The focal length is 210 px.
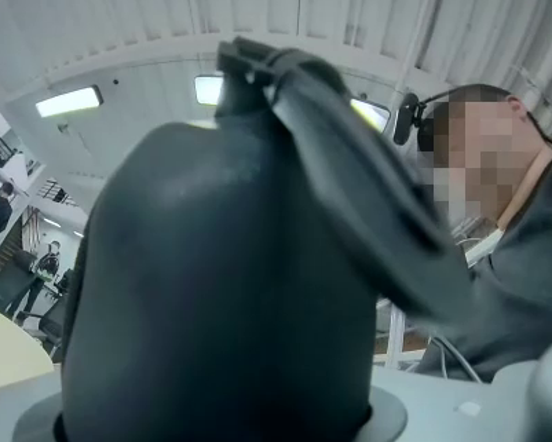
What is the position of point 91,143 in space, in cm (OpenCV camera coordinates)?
(-261.3, -128.8, 226.3)

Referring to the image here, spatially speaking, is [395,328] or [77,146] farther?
[77,146]

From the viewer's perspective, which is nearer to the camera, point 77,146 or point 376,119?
point 376,119

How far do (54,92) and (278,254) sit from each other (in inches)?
122.48

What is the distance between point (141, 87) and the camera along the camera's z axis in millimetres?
1602

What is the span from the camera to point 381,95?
1428mm

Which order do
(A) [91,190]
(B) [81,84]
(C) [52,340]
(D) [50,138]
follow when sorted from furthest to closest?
(A) [91,190], (D) [50,138], (B) [81,84], (C) [52,340]

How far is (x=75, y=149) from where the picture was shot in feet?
7.813

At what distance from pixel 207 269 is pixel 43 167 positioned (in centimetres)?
484.4

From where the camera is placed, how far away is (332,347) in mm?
90

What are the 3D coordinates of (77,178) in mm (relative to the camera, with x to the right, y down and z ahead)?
(-3784, -1028, 2919)

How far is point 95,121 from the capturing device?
194.2cm

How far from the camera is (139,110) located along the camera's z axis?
1.825 metres

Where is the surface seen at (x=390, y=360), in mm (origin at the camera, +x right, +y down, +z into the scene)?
(829, 886, 1205)

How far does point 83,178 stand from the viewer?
292.9 centimetres

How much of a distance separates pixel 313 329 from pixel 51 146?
4786 millimetres

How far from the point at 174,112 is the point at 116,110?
0.795m

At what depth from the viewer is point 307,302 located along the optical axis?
0.299ft

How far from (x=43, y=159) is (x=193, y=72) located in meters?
3.576

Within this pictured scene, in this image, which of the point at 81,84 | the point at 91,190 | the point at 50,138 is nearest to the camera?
the point at 81,84

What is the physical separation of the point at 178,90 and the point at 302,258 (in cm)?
215.1

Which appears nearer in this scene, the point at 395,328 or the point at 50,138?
the point at 395,328

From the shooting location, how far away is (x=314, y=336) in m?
0.088
